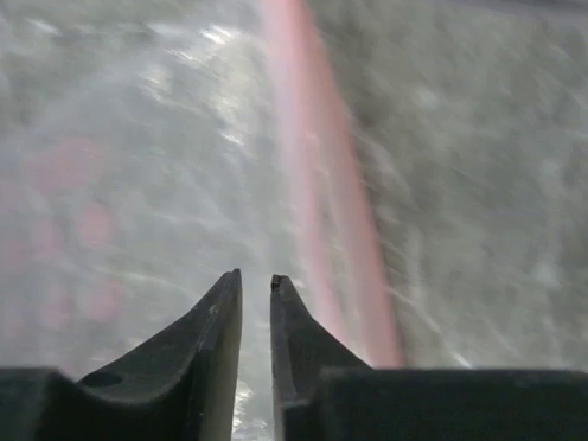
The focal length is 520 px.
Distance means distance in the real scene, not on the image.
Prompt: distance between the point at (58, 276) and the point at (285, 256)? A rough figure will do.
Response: 152 mm.

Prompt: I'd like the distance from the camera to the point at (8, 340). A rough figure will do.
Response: 314 mm.

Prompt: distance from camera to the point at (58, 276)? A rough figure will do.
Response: 293 mm.

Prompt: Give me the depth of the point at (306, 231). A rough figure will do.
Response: 216 mm.

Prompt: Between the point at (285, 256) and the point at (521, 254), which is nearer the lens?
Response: The point at (521, 254).

